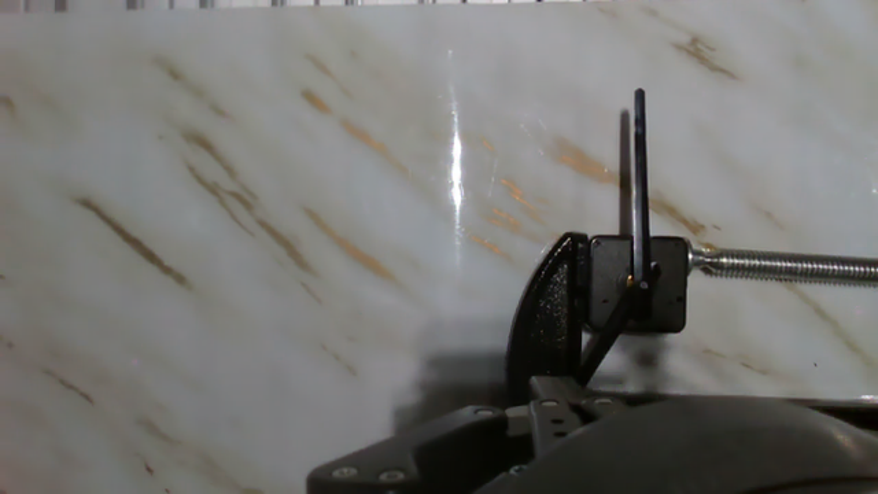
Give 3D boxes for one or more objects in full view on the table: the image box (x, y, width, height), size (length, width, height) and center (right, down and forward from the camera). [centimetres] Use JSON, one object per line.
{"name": "black metal clamp", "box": [506, 89, 184, 314], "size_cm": [18.5, 8.3, 3.5], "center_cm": [10.5, 1.5, 36.1]}

